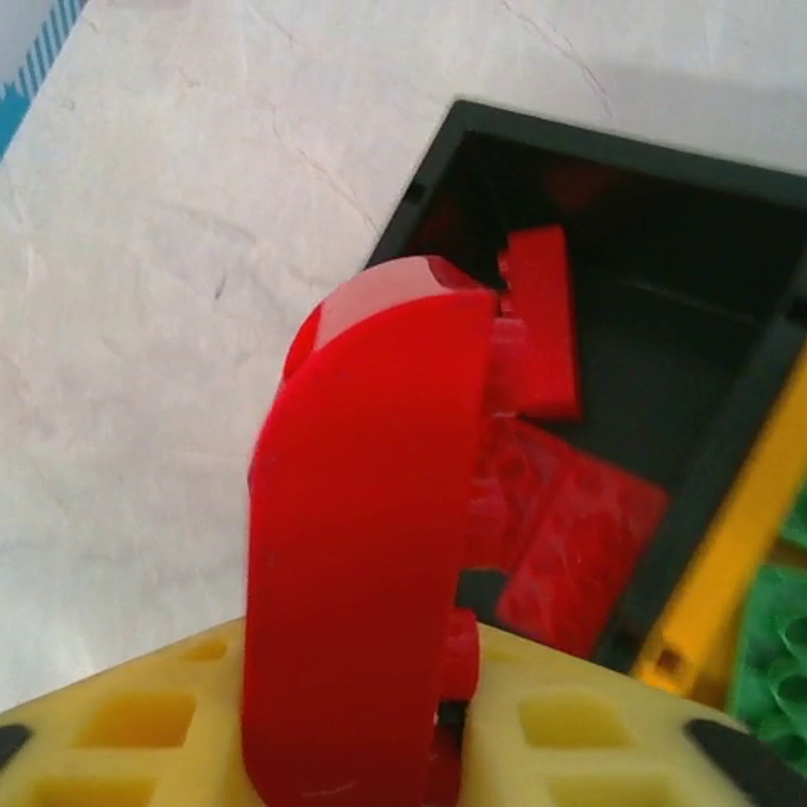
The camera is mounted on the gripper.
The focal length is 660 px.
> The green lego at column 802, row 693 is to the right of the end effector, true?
Yes.
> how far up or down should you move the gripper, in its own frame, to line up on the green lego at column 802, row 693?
Down: 81 millimetres.
